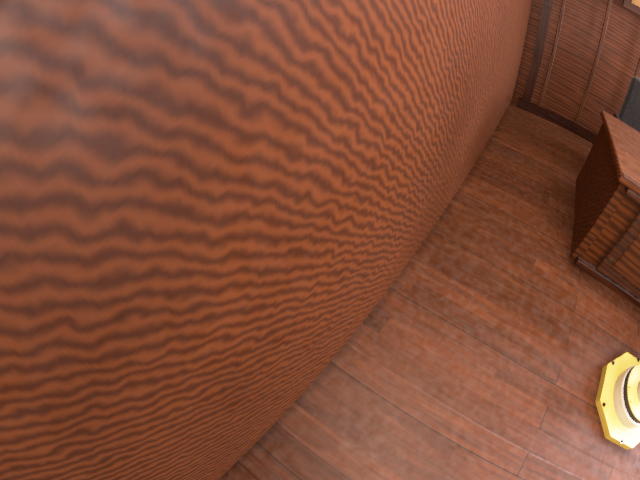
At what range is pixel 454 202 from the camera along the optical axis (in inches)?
78.99

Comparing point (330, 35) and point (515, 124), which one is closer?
point (330, 35)

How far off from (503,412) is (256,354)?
1.216 meters

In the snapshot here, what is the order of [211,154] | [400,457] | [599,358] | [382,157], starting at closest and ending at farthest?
[211,154]
[382,157]
[400,457]
[599,358]

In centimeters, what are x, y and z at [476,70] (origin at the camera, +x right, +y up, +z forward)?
(76.2, 82.5, 117.1)

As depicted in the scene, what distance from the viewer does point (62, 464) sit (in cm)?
29.7

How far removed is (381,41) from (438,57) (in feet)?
1.243

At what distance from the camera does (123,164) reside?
0.865ft

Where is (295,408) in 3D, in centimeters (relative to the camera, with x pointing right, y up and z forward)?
(-11.0, -76.0, 121.3)

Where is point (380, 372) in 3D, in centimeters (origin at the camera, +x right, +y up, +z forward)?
(28.3, -62.0, 130.1)

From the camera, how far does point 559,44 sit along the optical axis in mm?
2289

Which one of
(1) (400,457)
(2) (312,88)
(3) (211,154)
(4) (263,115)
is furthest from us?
(1) (400,457)

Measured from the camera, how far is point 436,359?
131.2 cm

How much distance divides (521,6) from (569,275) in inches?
91.64

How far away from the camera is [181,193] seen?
1.129ft

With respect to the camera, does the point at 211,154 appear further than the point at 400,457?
No

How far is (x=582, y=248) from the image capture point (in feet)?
4.667

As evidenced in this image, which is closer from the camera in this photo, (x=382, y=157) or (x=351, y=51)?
(x=351, y=51)

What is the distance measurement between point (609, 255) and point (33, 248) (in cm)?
230.9

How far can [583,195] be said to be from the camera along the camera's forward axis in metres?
1.674

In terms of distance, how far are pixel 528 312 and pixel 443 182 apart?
35.46 inches

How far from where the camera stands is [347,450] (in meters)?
1.073

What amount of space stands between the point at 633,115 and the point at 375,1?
346.0 centimetres
